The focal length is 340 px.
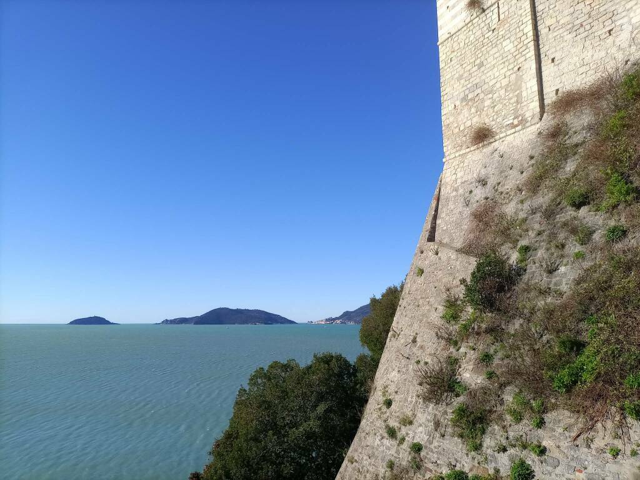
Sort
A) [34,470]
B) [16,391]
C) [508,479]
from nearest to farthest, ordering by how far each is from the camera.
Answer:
1. [508,479]
2. [34,470]
3. [16,391]

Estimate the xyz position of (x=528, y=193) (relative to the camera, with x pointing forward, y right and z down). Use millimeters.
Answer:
(10656, 6457, -1442)

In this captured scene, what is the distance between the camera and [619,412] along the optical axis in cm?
624

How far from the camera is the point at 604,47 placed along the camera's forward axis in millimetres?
10086

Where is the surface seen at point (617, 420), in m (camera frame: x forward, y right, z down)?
(6.22, 5.37, 3.27)

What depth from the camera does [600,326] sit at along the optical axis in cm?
707

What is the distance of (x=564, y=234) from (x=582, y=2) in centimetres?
764

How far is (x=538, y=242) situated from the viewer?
9531mm

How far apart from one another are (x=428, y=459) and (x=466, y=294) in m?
4.47

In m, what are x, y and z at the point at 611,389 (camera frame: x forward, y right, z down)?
(6.38, 5.41, 2.77)

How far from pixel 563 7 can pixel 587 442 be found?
12575 mm

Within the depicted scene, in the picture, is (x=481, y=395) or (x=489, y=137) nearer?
(x=481, y=395)

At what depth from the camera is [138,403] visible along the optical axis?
37.5 m

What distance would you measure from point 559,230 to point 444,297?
381 cm

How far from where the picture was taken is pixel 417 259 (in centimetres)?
1344

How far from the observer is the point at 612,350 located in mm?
6605

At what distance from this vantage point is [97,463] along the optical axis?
2450cm

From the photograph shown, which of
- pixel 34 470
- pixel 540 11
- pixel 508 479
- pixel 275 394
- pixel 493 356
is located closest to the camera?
pixel 508 479

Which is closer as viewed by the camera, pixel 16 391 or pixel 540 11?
pixel 540 11

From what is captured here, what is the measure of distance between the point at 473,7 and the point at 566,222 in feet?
32.5

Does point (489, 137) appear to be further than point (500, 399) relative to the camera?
Yes

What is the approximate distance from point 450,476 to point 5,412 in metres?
46.5

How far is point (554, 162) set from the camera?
33.9 feet
